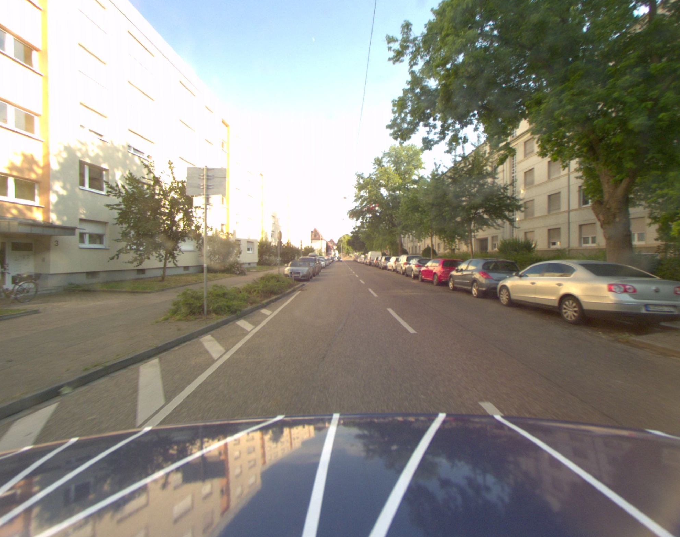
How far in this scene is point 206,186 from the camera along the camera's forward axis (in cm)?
797

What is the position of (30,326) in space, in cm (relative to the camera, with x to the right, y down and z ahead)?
(-743, 137, 747)

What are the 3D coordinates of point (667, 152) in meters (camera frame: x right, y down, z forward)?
(10.21, -3.61, 9.77)

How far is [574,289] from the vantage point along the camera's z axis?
22.7 feet

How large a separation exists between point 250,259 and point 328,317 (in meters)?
30.3

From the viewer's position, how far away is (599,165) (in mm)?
10414

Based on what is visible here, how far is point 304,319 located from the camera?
8571 mm

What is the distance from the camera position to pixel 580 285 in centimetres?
686

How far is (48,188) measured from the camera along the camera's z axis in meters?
12.9

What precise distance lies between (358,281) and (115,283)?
13.7 m

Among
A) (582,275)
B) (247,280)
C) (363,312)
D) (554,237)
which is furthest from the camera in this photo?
(554,237)

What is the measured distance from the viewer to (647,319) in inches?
231

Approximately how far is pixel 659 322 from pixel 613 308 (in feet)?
2.38

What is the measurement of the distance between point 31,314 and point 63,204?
7519mm

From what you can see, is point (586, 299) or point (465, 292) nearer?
point (586, 299)

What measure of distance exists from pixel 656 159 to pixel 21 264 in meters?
23.0

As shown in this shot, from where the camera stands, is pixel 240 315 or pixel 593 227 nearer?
pixel 240 315

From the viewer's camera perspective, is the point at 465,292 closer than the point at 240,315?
No

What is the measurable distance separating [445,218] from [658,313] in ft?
65.6

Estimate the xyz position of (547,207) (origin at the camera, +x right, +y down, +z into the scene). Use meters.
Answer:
(18.35, -5.45, 27.72)

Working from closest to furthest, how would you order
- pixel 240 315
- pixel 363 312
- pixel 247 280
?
pixel 240 315, pixel 363 312, pixel 247 280

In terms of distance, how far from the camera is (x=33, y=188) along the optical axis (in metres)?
12.8

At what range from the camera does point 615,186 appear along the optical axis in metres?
11.2
